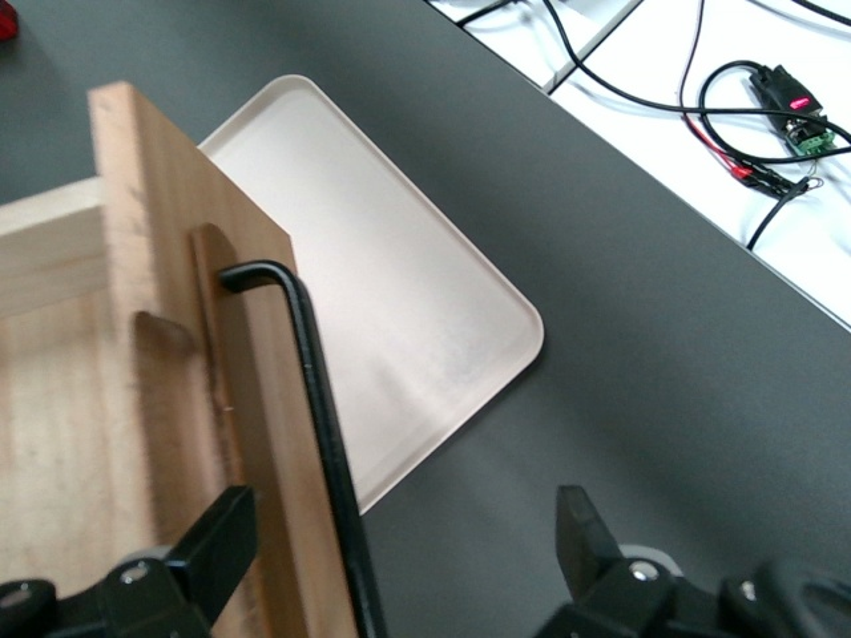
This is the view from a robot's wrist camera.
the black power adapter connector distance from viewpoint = 45.6 cm
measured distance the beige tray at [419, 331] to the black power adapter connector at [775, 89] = 38.7 cm
